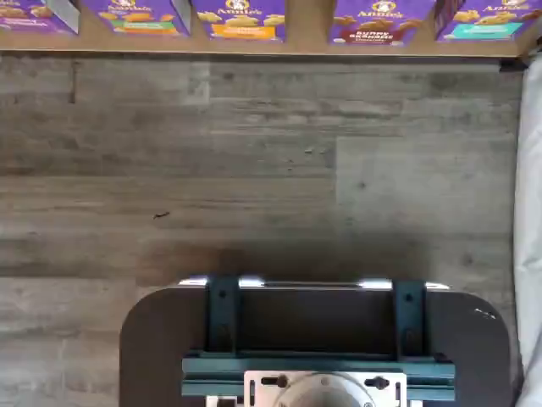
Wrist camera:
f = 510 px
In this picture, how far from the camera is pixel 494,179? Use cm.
98.8

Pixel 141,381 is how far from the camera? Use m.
0.633

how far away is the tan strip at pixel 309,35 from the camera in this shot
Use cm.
92.6

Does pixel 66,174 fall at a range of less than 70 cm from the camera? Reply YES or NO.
NO

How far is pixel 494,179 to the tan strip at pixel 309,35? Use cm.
44.5

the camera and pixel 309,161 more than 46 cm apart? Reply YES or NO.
YES

